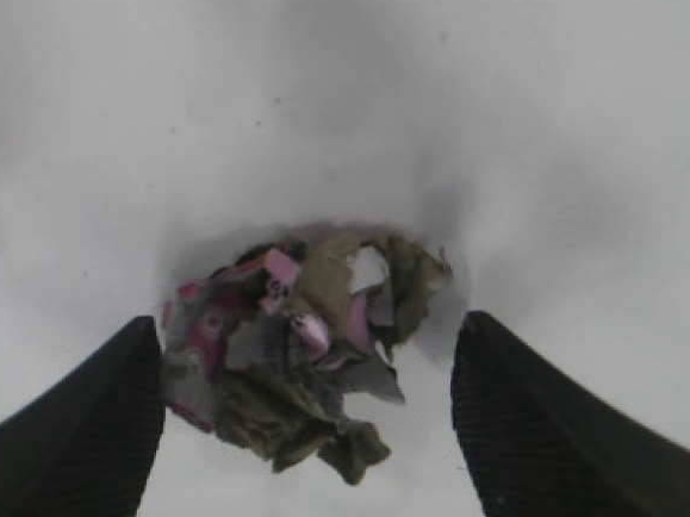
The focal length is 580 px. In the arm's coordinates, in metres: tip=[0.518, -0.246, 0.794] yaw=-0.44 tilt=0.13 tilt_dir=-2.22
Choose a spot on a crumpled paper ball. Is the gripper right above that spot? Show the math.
Crumpled paper ball: pixel (297, 350)
Where the gripper would land: (305, 331)
Gap right in the picture: about -0.002 m
Gap up in the picture: about 0.008 m, ignoring height (the point only appears below the landing spot because of the viewpoint)
Picture right, in the arm's axes = (cos(yaw), sin(yaw)) = (cos(-0.44), sin(-0.44)) = (0.905, -0.426)
Picture up, in the arm's axes = (-sin(yaw), cos(yaw)) = (0.426, 0.905)
Move = gap right * picture right + gap up * picture up = -0.002 * (0.905, -0.426) + 0.008 * (0.426, 0.905) = (0.002, 0.008) m
Target = tip + move = (0.518, -0.246) + (0.002, 0.008) = (0.520, -0.238) m
Distance to move = sqrt(0.002^2 + 0.008^2) = 0.008 m
Lined up (within 0.02 m)? 0.008 < 0.02, so yes
